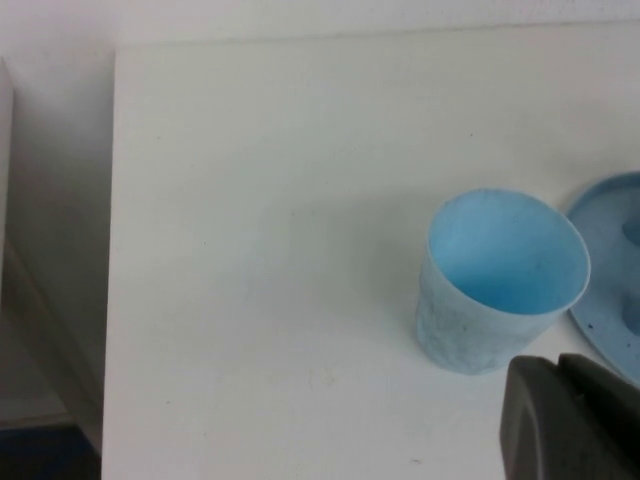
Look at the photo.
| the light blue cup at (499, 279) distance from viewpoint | 35.6cm |
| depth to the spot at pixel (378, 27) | 56.2cm |
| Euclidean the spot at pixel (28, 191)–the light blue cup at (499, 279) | 49.3cm |
